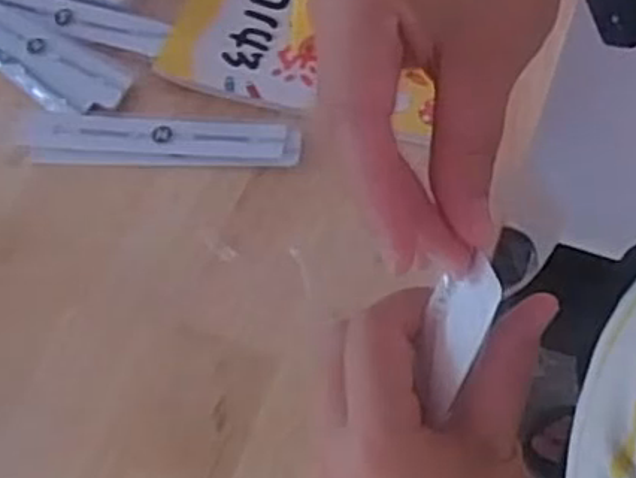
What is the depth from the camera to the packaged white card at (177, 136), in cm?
66.5
